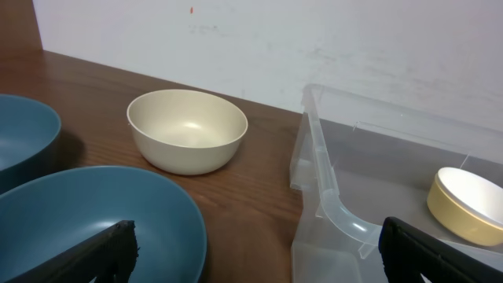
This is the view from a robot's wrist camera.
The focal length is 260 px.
How far into the scene is the blue bowl located at x=61, y=207, counting from the camera?
Answer: roughly 24.1 centimeters
gripper has to go right for the blue bowl located at x=61, y=207? Reply YES or NO.
Answer: NO
With 70 centimeters more along my pointing direction, would I still be short of the cream bowl located at x=189, y=126? Reply YES or NO.
Answer: NO
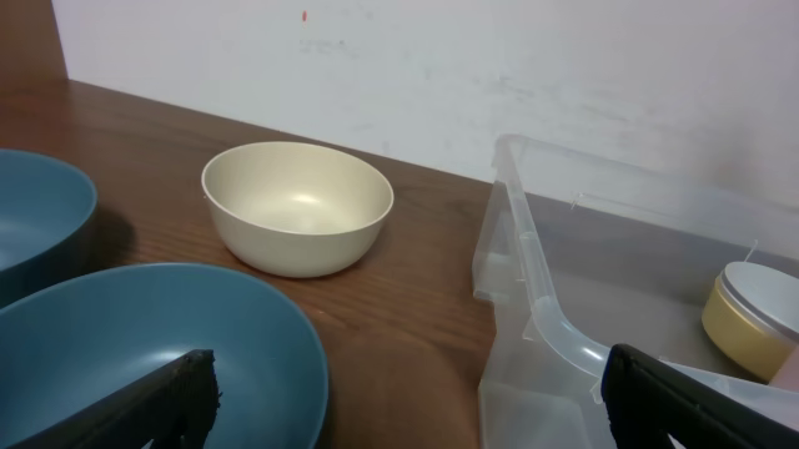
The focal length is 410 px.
How far into the scene is the blue bowl located at x=98, y=329, counting from the camera?
Answer: roughly 24.1 centimeters
gripper has to go right for the cream bowl located at x=301, y=200? Reply YES or NO.
Answer: NO
With 50 centimeters more along my pointing direction, would I still be short of the cream bowl located at x=301, y=200? Reply YES or NO.
Answer: NO
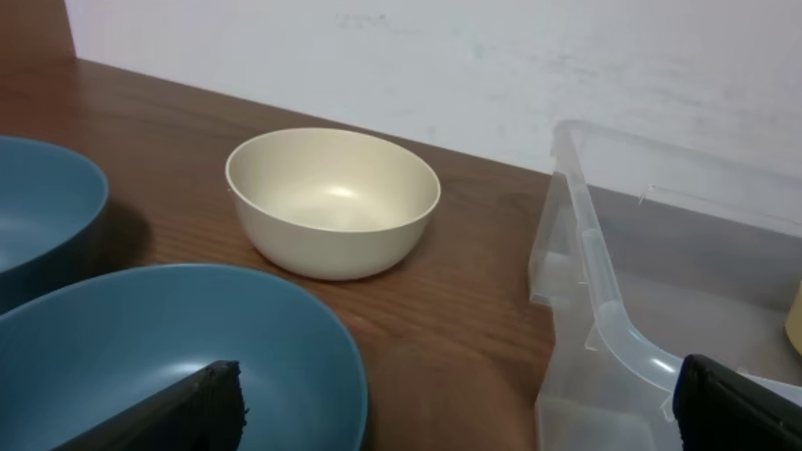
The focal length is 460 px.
How far into the scene is the cream bowl located at x=337, y=193, counting from the camera?
Answer: roughly 43.8 centimeters
gripper has to go right for the cream bowl located at x=337, y=193? Reply YES or NO.
Answer: NO
With 5 centimeters more along my pointing direction, would I still be short of the blue bowl located at x=126, y=331? Reply YES or NO.
Answer: YES
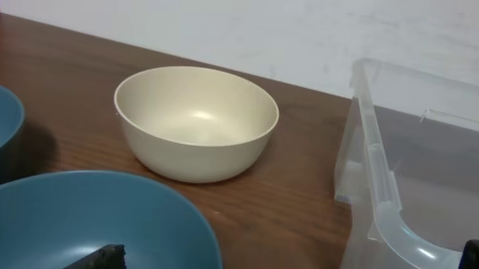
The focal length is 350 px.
How far into the scene is the cream bowl located at x=199, y=116, counting from the camera?
Answer: roughly 43.9 centimeters
gripper has to go right for the cream bowl located at x=199, y=116? Reply YES or NO.
Answer: NO
With 8 centimeters more along my pointing direction, would I still be short of the blue bowl located at x=25, y=227? Reply YES or NO.
Answer: YES
